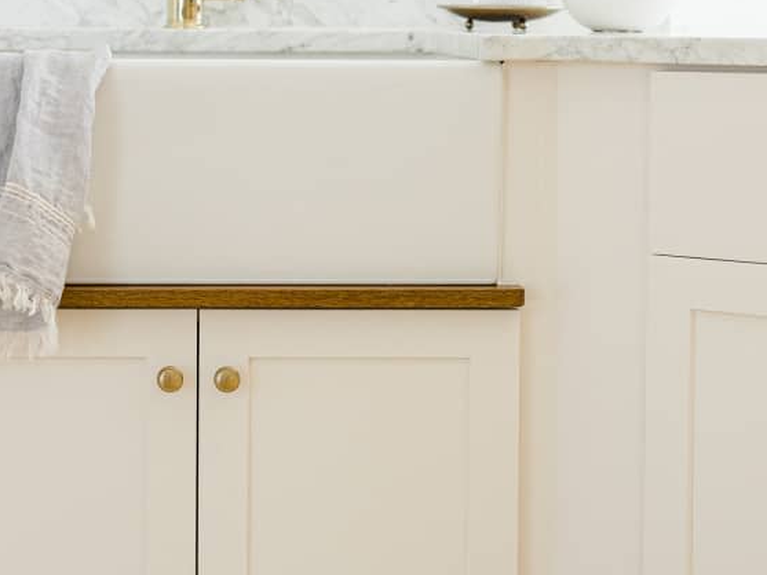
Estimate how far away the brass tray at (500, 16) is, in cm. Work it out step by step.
Edges: (443, 9), (558, 9)
Physical size: about 14.1 cm
Size in the image = 558 - 443 = 115 px
Focal length: about 1660 px
Depth = focal length * physical size / size in the image = 1660 * 14.1 / 115 = 203.5 cm
